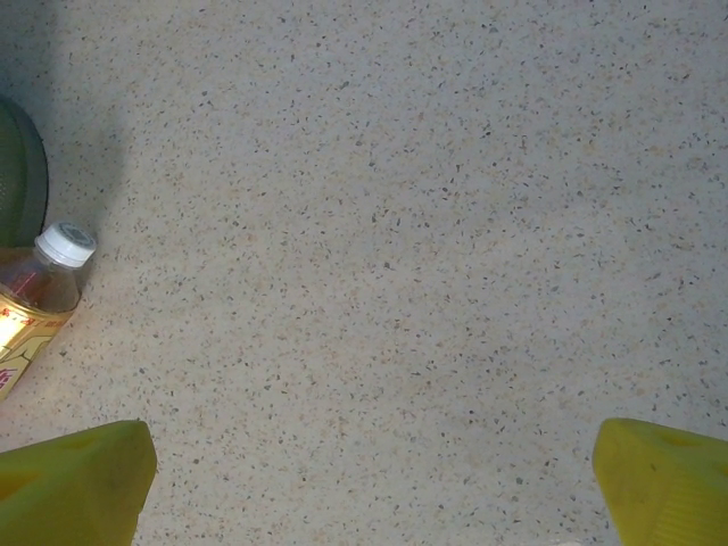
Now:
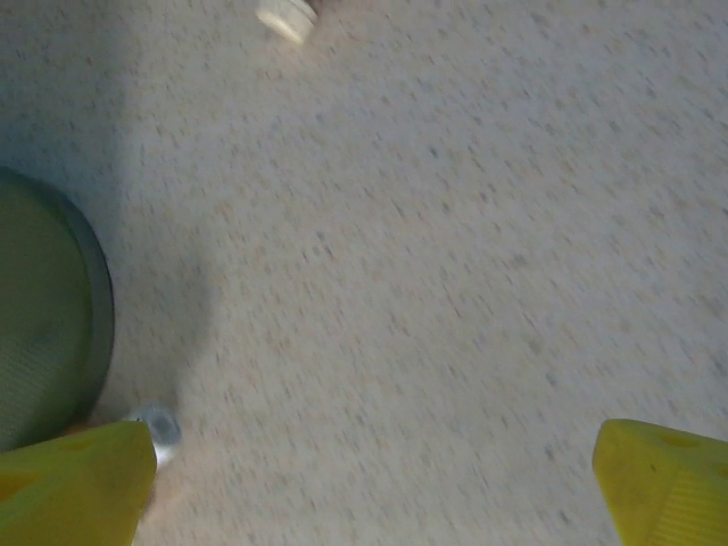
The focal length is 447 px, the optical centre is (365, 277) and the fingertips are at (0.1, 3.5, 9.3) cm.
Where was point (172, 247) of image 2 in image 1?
[94, 121]
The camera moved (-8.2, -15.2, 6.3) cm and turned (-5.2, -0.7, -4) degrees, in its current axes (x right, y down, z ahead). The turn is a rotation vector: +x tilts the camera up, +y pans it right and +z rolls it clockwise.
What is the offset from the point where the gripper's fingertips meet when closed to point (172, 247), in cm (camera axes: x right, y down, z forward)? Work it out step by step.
Same point in image 1: (94, 121)
Lens distortion: small
Without the rotation = (94, 121) rotated by (5.2, 0.7, 4) degrees = (104, 56)
Parallax in y = 56 - 247 = -191 px
Pixels from centre = 56 - 277 = -221 px
Depth = (focal length × move down - pixels from centre × move ahead) / parallax = (447 × (-15.2) - (-221) × 6.3) / (-191) = (-6794.4 - (-1392.3)) / (-191) = -5402.1 / (-191) = 28.3 cm
Right of the camera = (x - centre x) × depth / focal length = (172 - 365) × 28.3 / 447 = -12.2 cm
Down from the camera = (y - centre y) × depth / focal length = (247 - 277) × 28.3 / 447 = -1.9 cm
Offset = (right, down, depth) - fingertips = (-12.2, -1.9, 28.3) - (0.1, 3.5, 9.3) = (-12.3, -5.4, 19.0) cm
Would the fingertips close on that exact spot? no
